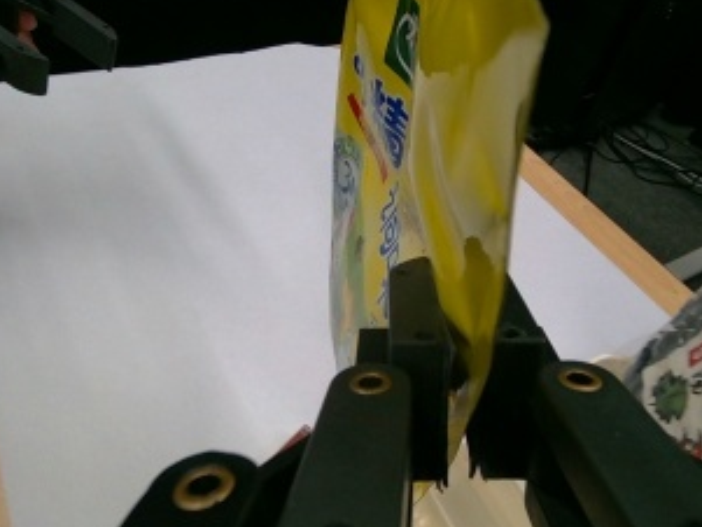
[INFO] pixel (47,66) camera depth: 11 in.
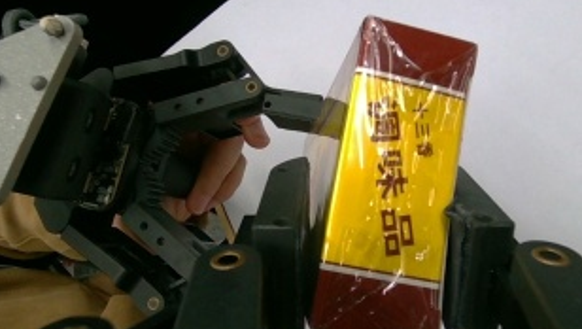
[INFO] pixel (189,140) camera depth: 9 in.
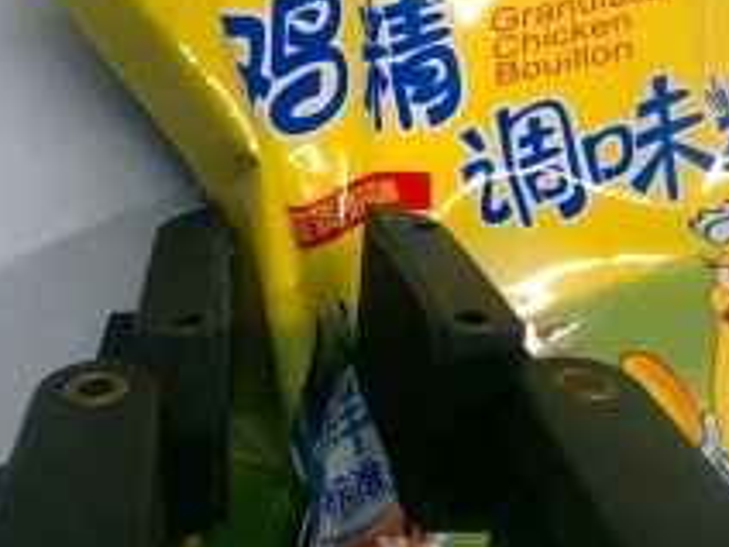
[INFO] pixel (606,187) camera depth: 5 in.
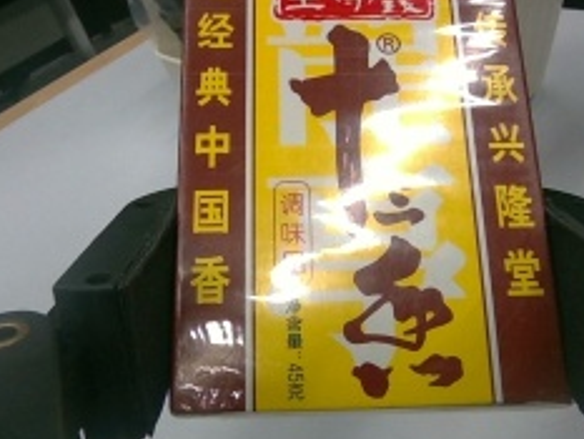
[INFO] pixel (189,124) camera depth: 3 in.
